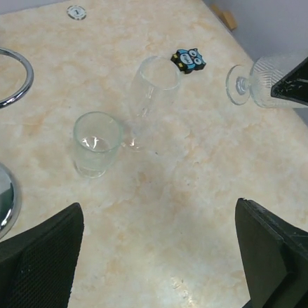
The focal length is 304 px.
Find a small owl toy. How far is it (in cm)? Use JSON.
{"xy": [188, 61], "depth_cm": 66.6}
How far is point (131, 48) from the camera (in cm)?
65.7
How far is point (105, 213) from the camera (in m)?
0.497
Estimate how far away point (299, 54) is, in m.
0.337
